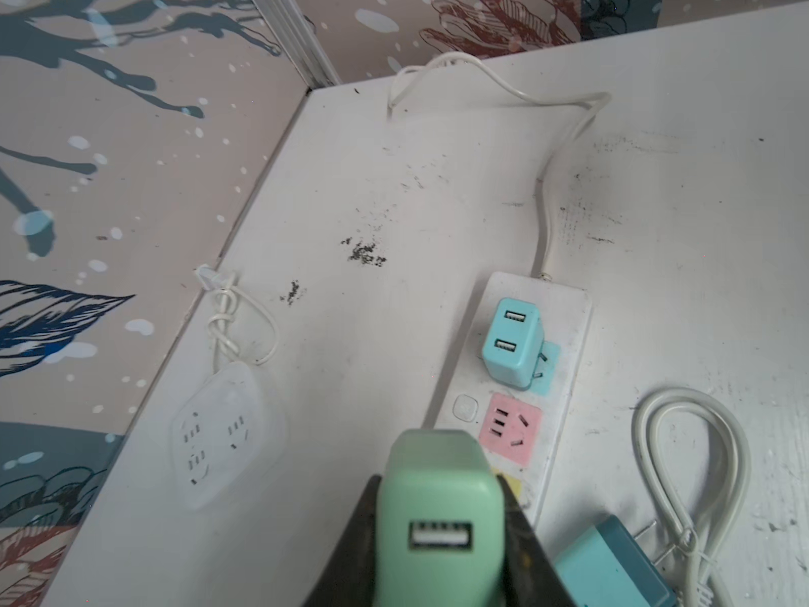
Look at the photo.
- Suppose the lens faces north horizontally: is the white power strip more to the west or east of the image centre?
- East
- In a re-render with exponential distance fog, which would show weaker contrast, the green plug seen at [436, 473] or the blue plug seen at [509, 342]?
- The blue plug
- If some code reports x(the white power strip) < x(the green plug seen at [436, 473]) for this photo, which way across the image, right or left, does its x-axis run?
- Left
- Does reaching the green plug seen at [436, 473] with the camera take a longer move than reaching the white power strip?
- No
